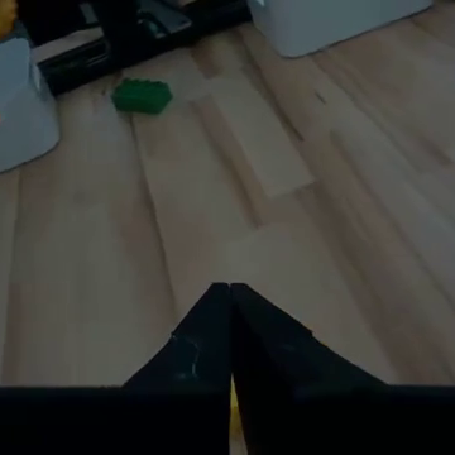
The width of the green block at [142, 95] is 37 millimetres.
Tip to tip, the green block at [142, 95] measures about 68 millimetres.
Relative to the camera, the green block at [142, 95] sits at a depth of 457 millimetres.
